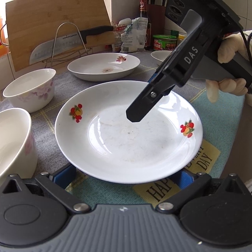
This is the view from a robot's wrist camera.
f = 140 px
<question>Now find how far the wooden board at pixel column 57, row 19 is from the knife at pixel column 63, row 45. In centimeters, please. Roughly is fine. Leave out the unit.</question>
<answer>10</answer>
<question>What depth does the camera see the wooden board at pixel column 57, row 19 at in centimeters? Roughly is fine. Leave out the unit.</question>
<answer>32</answer>
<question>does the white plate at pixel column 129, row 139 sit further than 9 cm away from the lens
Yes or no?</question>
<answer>yes</answer>
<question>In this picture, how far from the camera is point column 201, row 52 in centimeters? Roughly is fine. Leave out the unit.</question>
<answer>10</answer>
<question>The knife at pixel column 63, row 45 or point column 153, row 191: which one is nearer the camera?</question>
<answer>point column 153, row 191</answer>
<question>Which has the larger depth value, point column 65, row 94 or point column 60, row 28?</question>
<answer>point column 60, row 28</answer>
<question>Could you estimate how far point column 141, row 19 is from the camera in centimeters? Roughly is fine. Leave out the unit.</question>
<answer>47</answer>
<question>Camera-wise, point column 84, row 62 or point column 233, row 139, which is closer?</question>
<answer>point column 233, row 139</answer>
